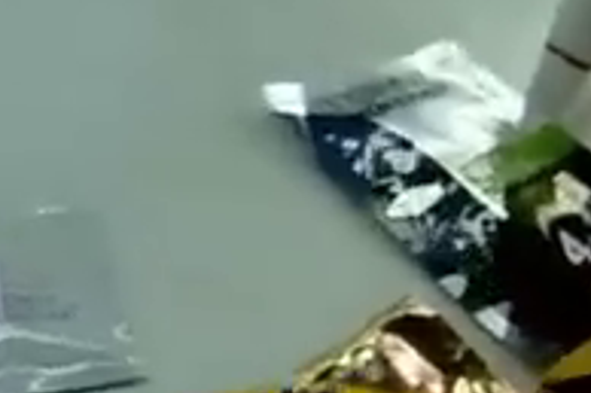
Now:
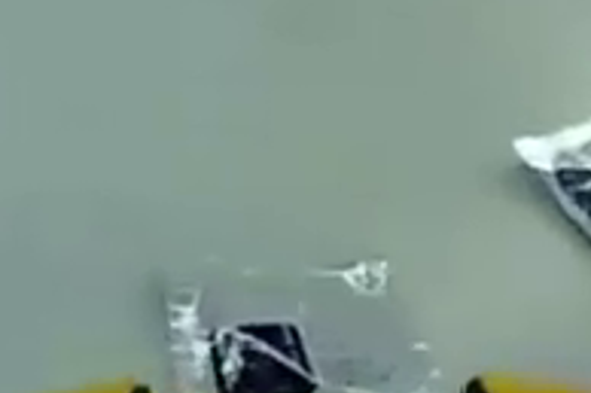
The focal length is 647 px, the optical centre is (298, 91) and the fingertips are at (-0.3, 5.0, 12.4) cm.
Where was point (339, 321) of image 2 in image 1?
[36, 260]
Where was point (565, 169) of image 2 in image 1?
[320, 114]
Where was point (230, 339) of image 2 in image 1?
out of view
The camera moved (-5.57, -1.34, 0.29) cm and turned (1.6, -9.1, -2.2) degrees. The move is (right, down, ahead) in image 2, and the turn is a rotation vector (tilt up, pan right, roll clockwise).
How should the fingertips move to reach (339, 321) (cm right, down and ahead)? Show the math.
In image 1: (36, 260)
Lens distortion: too large to triangulate
Depth by eye: about 16.2 cm
Right of the camera: about 1.1 cm
Down from the camera: about 6.0 cm
From the fingertips = (right, down, depth) - fingertips = (1.1, 6.0, 16.2) - (-0.3, 5.0, 12.4) = (1.4, 1.0, 3.8) cm
Between the fingers? no
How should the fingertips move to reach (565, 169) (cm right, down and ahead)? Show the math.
In image 1: (320, 114)
Lens distortion: too large to triangulate
Depth by eye: about 23.1 cm
Right of the camera: about 10.2 cm
Down from the camera: about 3.0 cm
From the fingertips = (right, down, depth) - fingertips = (10.2, 3.0, 23.1) - (-0.3, 5.0, 12.4) = (10.5, -2.0, 10.7) cm
Between the fingers? no
